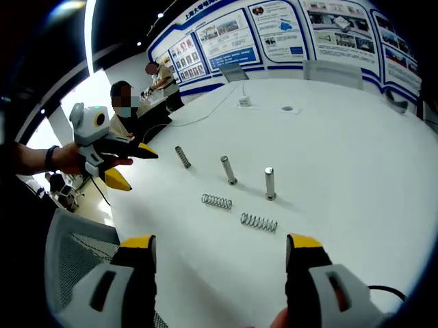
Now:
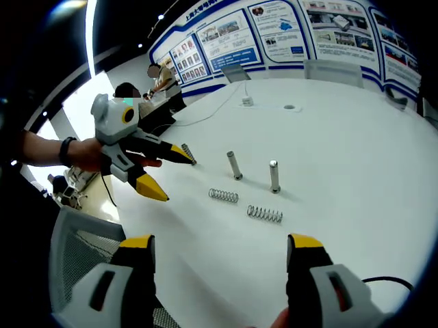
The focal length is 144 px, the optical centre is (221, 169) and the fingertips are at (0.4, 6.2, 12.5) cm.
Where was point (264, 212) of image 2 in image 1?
[258, 220]
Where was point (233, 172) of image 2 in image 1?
[227, 177]
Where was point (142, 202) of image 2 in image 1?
[136, 204]
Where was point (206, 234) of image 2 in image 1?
[200, 239]
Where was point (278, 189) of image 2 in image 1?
[273, 196]
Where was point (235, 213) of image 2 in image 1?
[228, 220]
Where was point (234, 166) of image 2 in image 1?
[228, 171]
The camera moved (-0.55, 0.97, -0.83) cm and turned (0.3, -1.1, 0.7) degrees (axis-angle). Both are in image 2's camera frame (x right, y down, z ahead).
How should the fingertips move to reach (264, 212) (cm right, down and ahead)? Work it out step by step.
Same point in image 1: (258, 220)
Lens distortion: small
Corrected for the turn = (258, 220) rotated by (-0.3, 1.1, -0.7) degrees = (262, 221)
Disparity in y = 221 - 212 = 9 px, too small to triangulate
Depth ~ 19.1 cm
Right of the camera ~ 6.0 cm
Down from the camera ~ 6.0 cm
From the fingertips = (right, down, depth) - fingertips = (6.0, 6.0, 19.1) - (0.4, 6.2, 12.5) = (5.6, -0.2, 6.6) cm
Is that point where the fingertips would close? no
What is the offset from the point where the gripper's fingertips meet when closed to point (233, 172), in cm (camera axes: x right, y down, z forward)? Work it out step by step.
Same point in image 1: (227, 177)
Lens distortion: small
Corrected for the turn = (227, 177) rotated by (-0.3, 1.1, -0.7) degrees = (230, 178)
Disparity in y = 178 - 172 = 6 px, too small to triangulate
Depth ~ 28.2 cm
Right of the camera ~ 2.2 cm
Down from the camera ~ 0.6 cm
From the fingertips = (right, down, depth) - fingertips = (2.2, 0.6, 28.2) - (0.4, 6.2, 12.5) = (1.8, -5.6, 15.7) cm
Is that point where the fingertips would close? no
